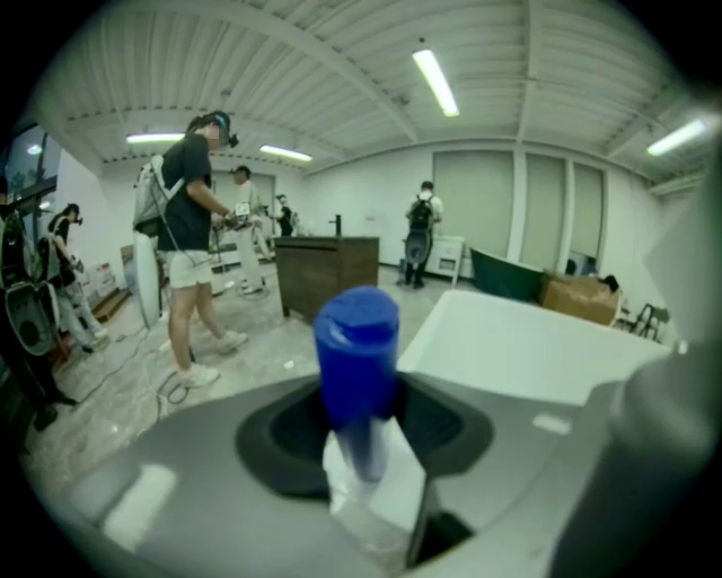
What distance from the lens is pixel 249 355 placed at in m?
1.025

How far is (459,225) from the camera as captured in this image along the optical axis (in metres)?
2.944

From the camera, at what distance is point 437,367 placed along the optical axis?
323 mm

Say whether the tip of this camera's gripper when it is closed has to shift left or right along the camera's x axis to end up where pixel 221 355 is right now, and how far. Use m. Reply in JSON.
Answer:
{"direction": "left", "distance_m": 1.021}

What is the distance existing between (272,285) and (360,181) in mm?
3275

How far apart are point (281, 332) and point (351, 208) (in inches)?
149.42

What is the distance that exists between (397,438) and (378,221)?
411.3 centimetres

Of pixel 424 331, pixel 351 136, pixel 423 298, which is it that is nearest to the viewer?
pixel 424 331

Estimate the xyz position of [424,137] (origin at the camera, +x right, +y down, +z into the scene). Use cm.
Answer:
(121.2, -293.8, 252.1)

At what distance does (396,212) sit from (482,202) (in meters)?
1.771

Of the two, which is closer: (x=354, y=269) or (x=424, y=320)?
(x=354, y=269)

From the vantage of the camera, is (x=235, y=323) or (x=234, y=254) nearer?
(x=235, y=323)

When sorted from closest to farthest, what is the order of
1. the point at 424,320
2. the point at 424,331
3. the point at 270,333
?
the point at 424,331
the point at 270,333
the point at 424,320

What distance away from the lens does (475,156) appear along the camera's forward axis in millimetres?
2375

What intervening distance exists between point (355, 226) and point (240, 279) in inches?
115.26

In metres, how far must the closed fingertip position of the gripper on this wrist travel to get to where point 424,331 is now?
0.293

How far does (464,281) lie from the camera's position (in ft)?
9.579

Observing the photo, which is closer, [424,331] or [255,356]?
[424,331]

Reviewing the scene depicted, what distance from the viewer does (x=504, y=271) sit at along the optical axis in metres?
2.064

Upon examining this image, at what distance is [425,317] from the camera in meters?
1.689

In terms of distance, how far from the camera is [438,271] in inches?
112.90

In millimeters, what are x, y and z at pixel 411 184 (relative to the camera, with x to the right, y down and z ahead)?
(1051, -2233, 3219)

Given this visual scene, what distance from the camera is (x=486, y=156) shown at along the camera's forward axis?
88.77 inches

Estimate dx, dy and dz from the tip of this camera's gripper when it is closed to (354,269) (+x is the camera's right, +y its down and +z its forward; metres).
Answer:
(-0.054, -0.184, 0.991)

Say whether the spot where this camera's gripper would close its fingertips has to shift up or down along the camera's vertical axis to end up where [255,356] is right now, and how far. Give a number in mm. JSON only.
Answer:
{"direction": "down", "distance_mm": 413}

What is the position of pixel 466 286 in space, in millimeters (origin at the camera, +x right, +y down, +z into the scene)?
(1818, -52, 2687)

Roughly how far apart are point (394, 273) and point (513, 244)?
230.8 centimetres
